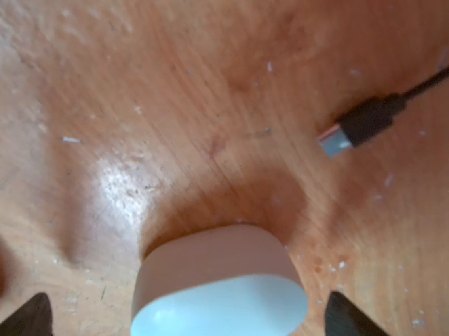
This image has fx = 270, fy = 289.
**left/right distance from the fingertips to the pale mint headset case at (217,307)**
0.4in right.

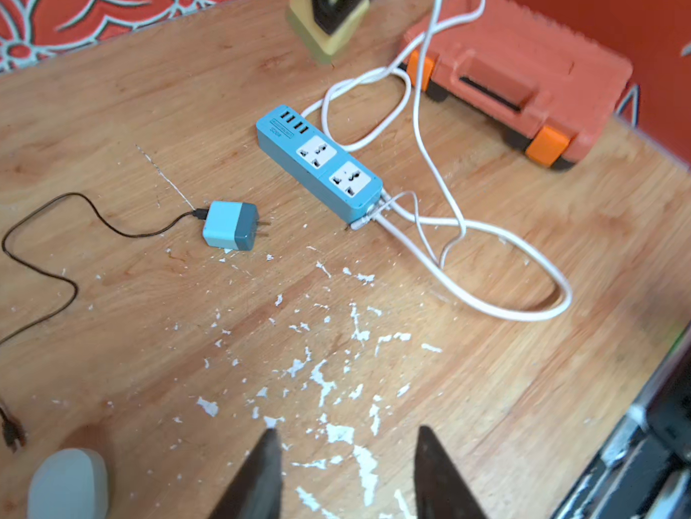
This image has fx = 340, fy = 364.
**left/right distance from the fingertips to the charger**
4.4in left.

